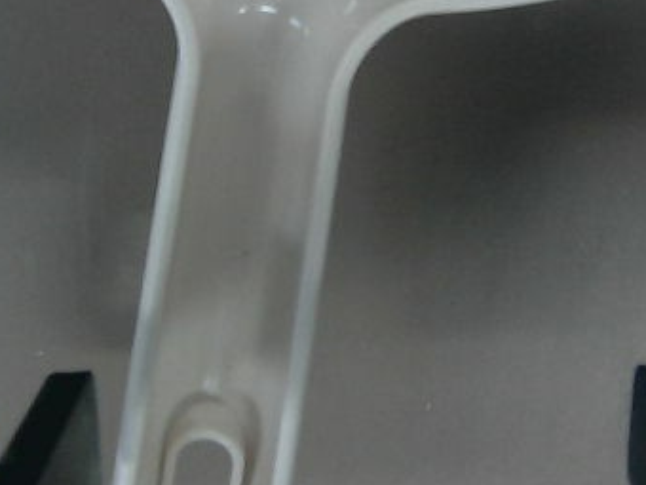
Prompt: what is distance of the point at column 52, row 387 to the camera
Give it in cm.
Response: Its depth is about 13.7 cm.

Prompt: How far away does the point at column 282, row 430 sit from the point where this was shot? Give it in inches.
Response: 6.6 in or so.

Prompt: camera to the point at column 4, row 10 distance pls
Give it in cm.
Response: I'd estimate 20.8 cm.

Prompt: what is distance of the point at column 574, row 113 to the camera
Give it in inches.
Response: The camera is 9.0 in from the point at column 574, row 113.

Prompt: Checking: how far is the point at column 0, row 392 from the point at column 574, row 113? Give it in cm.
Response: Approximately 17.1 cm.

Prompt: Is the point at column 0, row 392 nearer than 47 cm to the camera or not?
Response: yes

